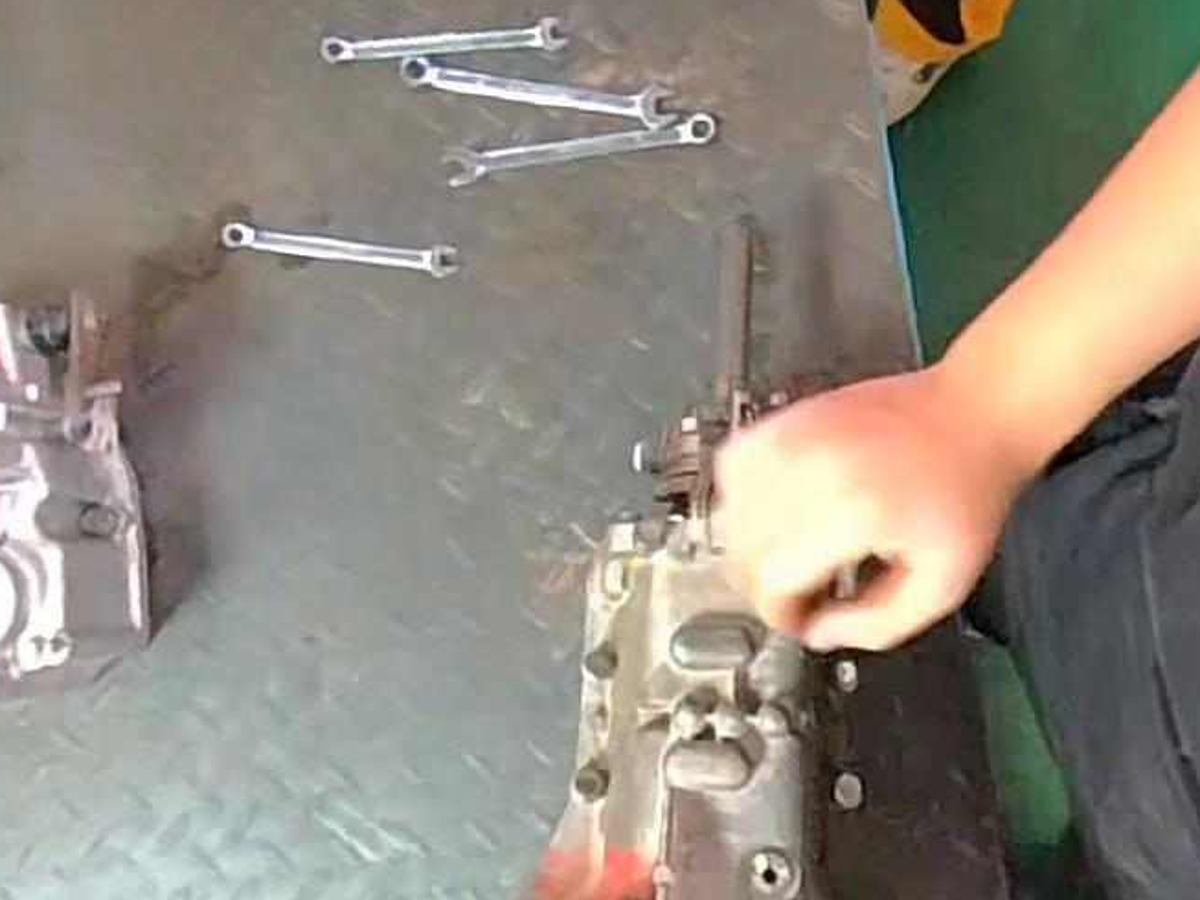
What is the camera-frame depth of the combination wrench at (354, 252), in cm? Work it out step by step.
Edges: (219, 235), (459, 264)
True size across the view ≈ 15.2 cm
Apparent size = √((459 − 219)² + (264 − 235)²) = 242 px
Focal length ≈ 1210 px
Distance from the camera = focal length × true size ÷ apparent size = 1210 × 15.2 ÷ 242 = 76.0 cm
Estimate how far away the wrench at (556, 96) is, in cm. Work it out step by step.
Edges: (401, 75), (676, 110)
True size across the view ≈ 18.0 cm
Apparent size = √((676 − 401)² + (110 − 75)²) = 277 px
Distance from the camera = focal length × true size ÷ apparent size = 1210 × 18.0 ÷ 277 = 78.6 cm
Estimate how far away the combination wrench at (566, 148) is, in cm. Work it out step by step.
Edges: (446, 172), (720, 126)
True size across the view ≈ 17.8 cm
Apparent size = √((720 − 446)² + (172 − 126)²) = 278 px
Distance from the camera = focal length × true size ÷ apparent size = 1210 × 17.8 ÷ 278 = 77.5 cm
